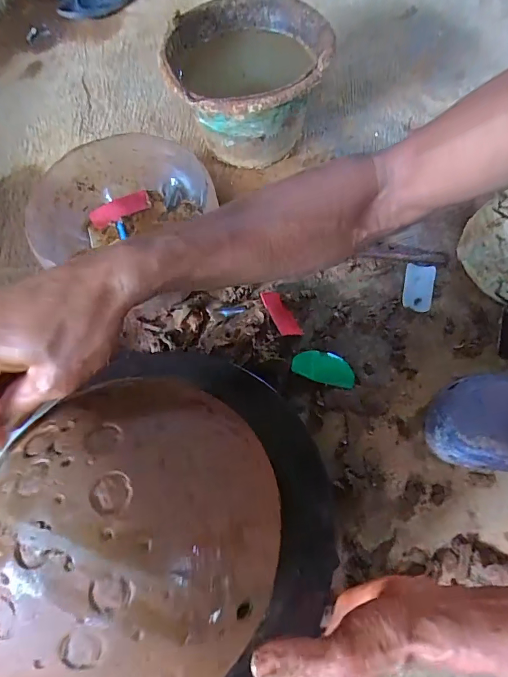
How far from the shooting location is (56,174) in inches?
22.82

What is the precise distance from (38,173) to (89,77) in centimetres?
26.2

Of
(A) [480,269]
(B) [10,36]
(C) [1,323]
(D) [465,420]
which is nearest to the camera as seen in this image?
(C) [1,323]

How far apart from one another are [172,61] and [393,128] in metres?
0.391

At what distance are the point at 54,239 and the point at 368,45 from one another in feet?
2.221

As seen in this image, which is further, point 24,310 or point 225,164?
point 225,164

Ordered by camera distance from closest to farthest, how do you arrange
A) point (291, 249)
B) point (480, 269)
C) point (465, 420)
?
point (291, 249)
point (465, 420)
point (480, 269)

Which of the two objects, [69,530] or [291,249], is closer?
[69,530]

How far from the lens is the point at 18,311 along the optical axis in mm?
238

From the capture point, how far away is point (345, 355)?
560 millimetres

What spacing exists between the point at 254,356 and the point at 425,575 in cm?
30.2

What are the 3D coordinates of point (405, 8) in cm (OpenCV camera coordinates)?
(31.4, -68.5, 82.9)

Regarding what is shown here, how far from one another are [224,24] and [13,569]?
748 mm

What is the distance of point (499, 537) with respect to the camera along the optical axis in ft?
1.564

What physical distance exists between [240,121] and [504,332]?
1.505 feet

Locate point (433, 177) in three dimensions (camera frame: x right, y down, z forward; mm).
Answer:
(129, -116, 294)

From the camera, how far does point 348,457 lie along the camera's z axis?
512 millimetres

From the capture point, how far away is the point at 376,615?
1.024 feet

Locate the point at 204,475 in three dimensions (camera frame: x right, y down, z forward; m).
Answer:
(-0.032, 0.087, 0.277)

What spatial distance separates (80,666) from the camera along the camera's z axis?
0.759 ft

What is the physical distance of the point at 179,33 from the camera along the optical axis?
61.1 cm

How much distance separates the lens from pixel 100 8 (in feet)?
3.179
